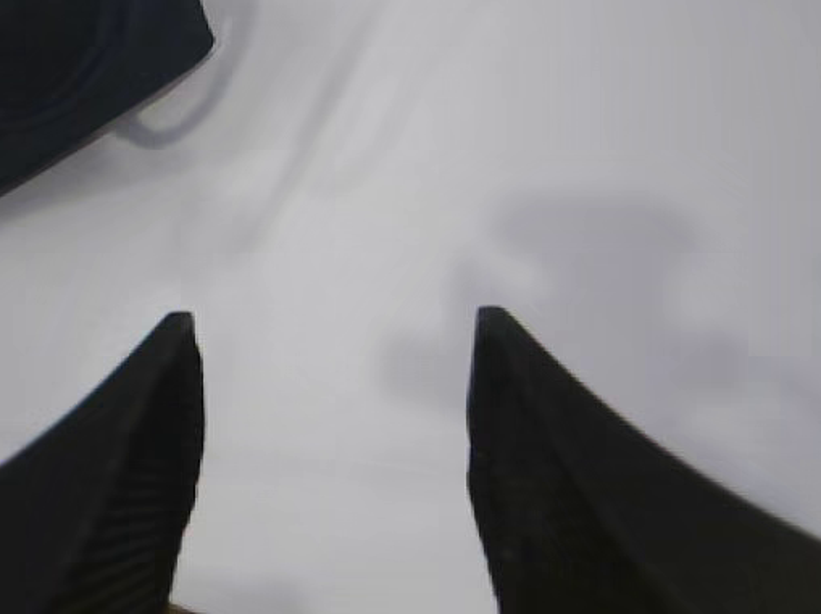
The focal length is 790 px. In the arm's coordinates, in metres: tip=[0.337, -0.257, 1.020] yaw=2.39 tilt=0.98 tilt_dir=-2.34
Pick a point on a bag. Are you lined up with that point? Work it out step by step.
Bag: pixel (10, 0)
Spot straight below the gripper: (311, 574)
Error right in the image ≈ -0.140 m
Error up in the image ≈ 0.232 m
Image right, in the arm's axes = (cos(yaw), sin(yaw)) = (cos(2.39), sin(2.39)) = (-0.731, 0.683)
Image up, in the arm's axes = (-sin(yaw), cos(yaw)) = (-0.683, -0.731)
Move = error right × image right + error up × image up = -0.140 × (-0.731, 0.683) + 0.232 × (-0.683, -0.731) = (-0.056, -0.265) m
New position = tip + move = (0.337, -0.257) + (-0.056, -0.265) = (0.281, -0.522) m
Length of the move = √((-0.056)² + (-0.265)²) = 0.271 m
Lined up (within 0.02 m)? 0.271 ≥ 0.02, so no
